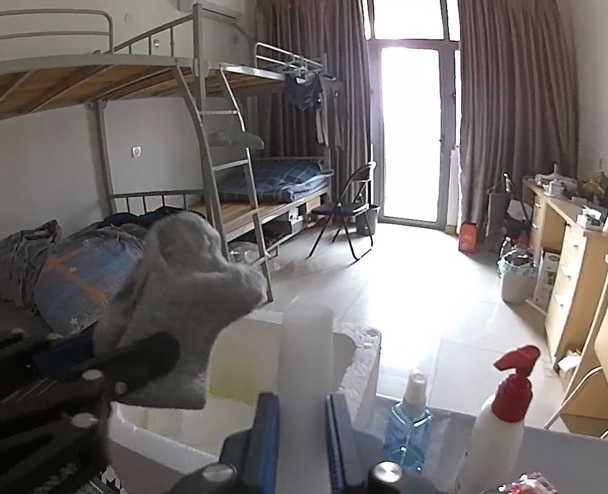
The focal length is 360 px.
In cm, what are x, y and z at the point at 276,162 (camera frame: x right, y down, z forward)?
(-28.7, -90.4, 375.5)

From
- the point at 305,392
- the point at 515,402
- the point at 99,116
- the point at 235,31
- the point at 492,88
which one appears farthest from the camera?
the point at 235,31

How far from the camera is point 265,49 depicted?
2369 mm

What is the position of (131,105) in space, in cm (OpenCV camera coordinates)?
(-132.6, -117.2, 246.4)

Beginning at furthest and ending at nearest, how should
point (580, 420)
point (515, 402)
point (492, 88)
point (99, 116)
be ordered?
point (492, 88) > point (99, 116) > point (580, 420) > point (515, 402)

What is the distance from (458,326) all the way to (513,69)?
8.587 feet

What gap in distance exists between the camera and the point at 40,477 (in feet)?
0.204

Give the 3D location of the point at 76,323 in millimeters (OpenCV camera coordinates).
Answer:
(-816, 239, 1080)

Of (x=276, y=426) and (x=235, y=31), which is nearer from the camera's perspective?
(x=276, y=426)

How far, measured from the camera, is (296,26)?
3.439 m

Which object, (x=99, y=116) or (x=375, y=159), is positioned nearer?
(x=99, y=116)

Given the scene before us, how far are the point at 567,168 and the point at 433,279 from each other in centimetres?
191.0

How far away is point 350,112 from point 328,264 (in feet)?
5.559

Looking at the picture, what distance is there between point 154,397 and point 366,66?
12.420 feet

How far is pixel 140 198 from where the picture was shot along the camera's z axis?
2474 millimetres

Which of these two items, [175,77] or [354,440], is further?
[175,77]

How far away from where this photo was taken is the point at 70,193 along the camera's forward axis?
2074 millimetres

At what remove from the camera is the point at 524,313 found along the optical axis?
79.81 inches

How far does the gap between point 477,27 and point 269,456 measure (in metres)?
3.862

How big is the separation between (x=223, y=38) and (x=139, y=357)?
3.985 meters

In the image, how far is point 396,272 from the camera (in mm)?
2651

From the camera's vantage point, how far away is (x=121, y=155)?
2.446 m

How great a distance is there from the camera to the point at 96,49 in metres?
2.055
